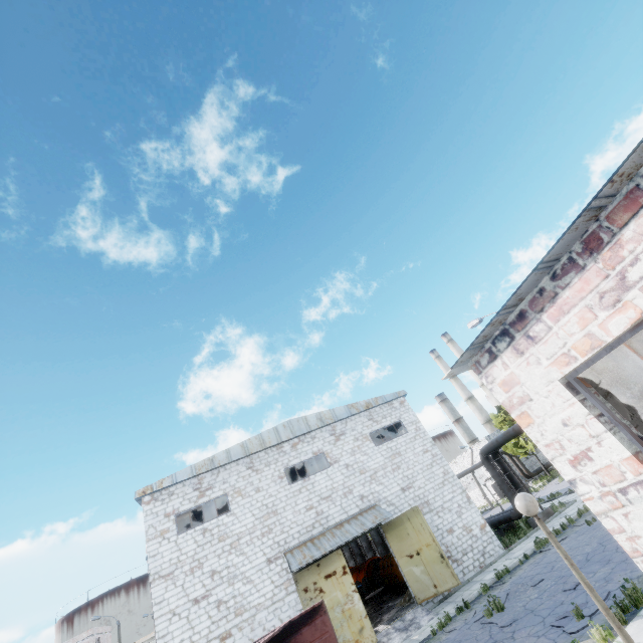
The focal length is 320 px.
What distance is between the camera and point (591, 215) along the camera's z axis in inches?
95.3

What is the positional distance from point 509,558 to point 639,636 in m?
12.6

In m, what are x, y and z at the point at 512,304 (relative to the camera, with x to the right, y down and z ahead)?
(1.86, -0.16, 3.12)

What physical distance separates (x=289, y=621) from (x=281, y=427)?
11795mm

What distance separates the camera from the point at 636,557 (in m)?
2.76

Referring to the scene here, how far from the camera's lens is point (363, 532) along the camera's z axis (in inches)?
738

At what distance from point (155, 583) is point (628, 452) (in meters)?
20.7

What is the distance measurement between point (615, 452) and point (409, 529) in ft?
61.9

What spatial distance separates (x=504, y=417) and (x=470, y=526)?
1198 inches

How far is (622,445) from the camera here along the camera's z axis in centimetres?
267

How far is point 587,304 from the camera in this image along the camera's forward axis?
2.68m

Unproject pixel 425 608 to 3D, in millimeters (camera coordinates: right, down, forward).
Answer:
(5291, 14596, 16359)

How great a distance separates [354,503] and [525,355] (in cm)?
1966

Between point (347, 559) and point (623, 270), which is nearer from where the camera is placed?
point (623, 270)

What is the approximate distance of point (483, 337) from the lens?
11.4ft

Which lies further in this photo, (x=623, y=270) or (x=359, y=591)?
(x=359, y=591)

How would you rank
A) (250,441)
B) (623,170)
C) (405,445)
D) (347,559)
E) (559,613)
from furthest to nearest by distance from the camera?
(347,559) > (405,445) > (250,441) > (559,613) > (623,170)

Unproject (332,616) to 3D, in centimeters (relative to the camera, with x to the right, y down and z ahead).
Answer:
(51, 1437, 1567)

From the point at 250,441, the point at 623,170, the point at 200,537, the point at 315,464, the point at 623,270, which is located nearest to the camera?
the point at 623,170

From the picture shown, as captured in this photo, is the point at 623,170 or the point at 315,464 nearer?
the point at 623,170

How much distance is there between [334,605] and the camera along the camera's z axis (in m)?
15.8

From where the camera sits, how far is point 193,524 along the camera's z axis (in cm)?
2520

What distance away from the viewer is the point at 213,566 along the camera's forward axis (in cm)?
1662
